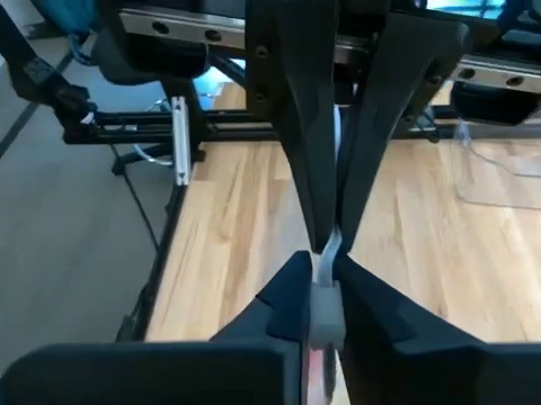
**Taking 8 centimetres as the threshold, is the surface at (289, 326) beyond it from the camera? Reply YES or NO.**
NO

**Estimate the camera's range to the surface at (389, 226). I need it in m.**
About 0.562 metres.

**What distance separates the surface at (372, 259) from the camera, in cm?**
53.2 centimetres, roughly.

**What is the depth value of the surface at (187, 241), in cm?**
It's roughly 58.9 centimetres from the lens.

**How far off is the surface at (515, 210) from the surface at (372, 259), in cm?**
approx 24.6 centimetres

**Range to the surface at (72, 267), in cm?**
148.9 centimetres or so.

